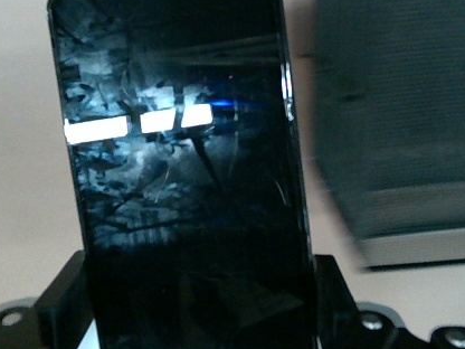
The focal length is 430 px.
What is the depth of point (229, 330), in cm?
14.0
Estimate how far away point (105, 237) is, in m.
0.139
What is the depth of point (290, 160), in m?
0.135
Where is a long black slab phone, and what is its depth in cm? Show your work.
Location: (179, 133)
Opposite edges: (75, 196), (301, 167)
Size in pixels = sqrt((301 - 75)^2 + (196 - 167)^2) = 228 px
Real size ≈ 7.3 cm
Depth = focal length * real size / size in pixels = 430 * 7.3 / 228 = 13.8 cm
